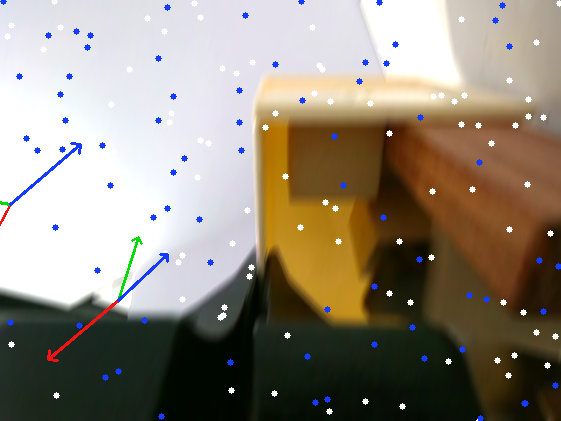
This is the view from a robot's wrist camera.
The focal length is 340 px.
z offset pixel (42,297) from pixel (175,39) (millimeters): 427
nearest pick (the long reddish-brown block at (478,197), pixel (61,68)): long reddish-brown block at (478,197)
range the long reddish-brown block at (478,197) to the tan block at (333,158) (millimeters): 58
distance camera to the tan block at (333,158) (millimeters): 122
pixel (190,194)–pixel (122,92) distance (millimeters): 259
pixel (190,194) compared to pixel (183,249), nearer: pixel (190,194)
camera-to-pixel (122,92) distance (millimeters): 537
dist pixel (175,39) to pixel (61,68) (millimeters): 173
